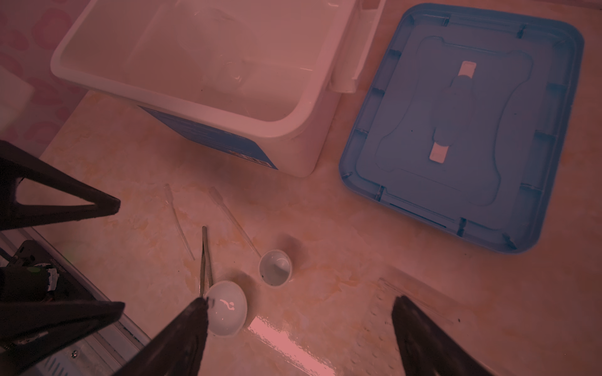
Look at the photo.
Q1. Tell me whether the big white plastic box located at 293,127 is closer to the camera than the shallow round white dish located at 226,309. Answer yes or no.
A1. yes

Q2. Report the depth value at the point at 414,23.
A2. Relative to the camera, the point at 414,23 sits at a depth of 35.9 centimeters.

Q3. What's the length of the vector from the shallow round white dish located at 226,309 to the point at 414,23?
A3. The distance from the shallow round white dish located at 226,309 to the point at 414,23 is 52.0 centimeters.

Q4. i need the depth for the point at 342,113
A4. In camera coordinates, the point at 342,113 has a depth of 34.7 centimeters.

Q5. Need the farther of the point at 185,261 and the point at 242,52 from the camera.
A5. Measured from the camera, the farther of the point at 185,261 and the point at 242,52 is the point at 242,52.

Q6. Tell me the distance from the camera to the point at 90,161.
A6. From the viewpoint of this photo, the point at 90,161 is 42.9 centimeters away.

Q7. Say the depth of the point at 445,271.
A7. The camera sees the point at 445,271 at a depth of 26.2 centimeters.

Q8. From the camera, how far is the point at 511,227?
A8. From the viewpoint of this photo, the point at 511,227 is 25.6 centimeters away.

